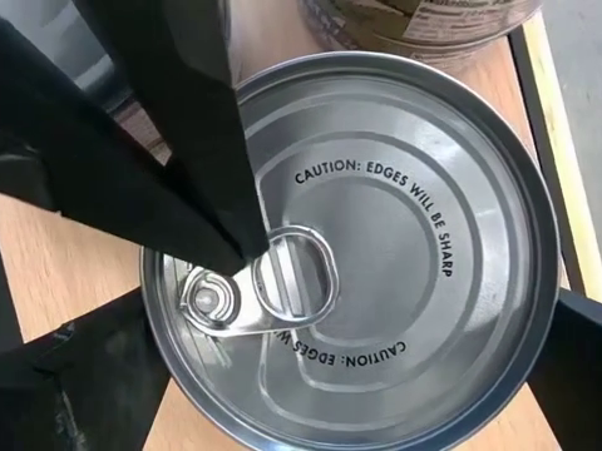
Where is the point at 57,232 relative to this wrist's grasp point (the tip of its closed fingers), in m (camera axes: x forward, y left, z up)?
(0.037, 0.100, 0.016)

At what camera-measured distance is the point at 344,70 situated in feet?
0.287

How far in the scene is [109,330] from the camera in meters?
0.073

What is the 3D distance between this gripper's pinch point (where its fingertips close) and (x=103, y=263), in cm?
9.1

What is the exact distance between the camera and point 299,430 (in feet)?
0.273

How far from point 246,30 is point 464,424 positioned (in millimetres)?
137

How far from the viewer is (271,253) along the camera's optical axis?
8.9 centimetres

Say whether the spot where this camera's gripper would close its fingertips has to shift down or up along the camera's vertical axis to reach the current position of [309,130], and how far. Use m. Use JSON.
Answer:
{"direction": "up", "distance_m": 0.040}

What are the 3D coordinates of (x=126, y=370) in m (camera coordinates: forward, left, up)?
(0.076, 0.033, -0.027)

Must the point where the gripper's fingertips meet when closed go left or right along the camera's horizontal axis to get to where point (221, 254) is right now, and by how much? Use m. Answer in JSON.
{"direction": "left", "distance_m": 0.030}

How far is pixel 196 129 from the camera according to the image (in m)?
0.062

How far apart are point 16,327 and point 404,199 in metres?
0.187

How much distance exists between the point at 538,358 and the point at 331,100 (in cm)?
7.2

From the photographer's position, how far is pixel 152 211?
0.072 m

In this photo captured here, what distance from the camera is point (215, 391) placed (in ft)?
0.276

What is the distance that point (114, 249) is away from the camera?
14.5cm

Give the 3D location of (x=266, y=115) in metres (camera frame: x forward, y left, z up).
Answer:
(0.090, 0.008, 0.024)

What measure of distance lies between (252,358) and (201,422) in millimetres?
77

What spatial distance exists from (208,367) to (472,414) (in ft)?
0.179

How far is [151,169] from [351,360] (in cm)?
5.5

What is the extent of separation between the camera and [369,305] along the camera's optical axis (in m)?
0.087

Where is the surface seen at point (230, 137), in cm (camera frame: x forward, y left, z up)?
(6.7, 1.1, 1.4)

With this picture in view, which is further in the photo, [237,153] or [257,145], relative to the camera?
[257,145]
